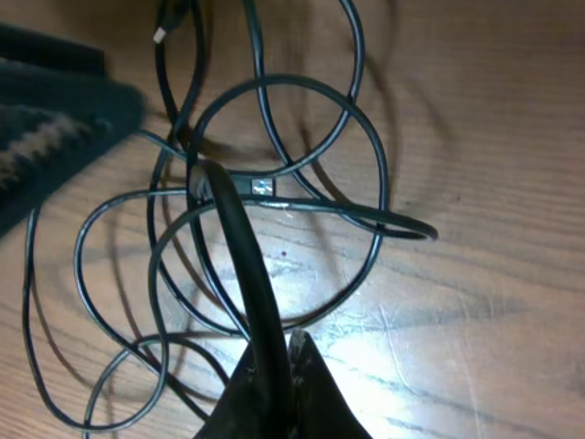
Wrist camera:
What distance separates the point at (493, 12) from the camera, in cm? Roughly 21 cm.
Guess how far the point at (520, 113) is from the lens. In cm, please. Close to 22 cm.
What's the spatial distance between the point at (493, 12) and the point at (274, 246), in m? I'd say 0.16 m.
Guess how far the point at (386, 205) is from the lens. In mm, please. 233 mm.
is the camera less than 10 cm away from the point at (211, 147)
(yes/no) No.
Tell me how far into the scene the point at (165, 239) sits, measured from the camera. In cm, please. It's about 26 cm away.
